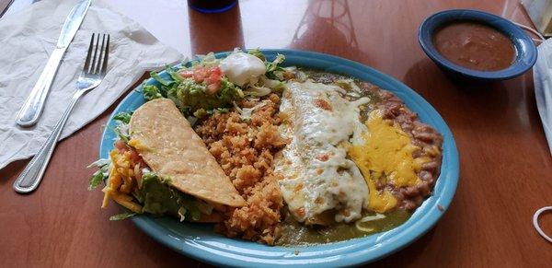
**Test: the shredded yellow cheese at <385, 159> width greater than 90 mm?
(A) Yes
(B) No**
B

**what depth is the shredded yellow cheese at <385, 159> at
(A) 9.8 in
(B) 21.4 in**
B

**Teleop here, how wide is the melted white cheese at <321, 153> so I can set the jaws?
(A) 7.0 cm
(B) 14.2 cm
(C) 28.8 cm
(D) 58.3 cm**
A

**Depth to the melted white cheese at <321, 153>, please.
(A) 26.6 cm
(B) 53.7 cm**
B

